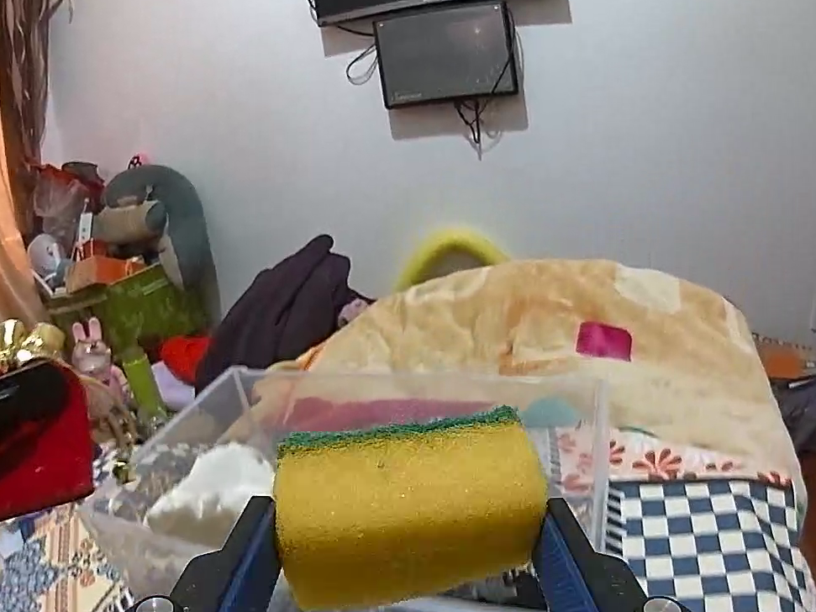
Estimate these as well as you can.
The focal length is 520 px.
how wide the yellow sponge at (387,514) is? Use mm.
41
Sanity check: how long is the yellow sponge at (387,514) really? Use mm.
60
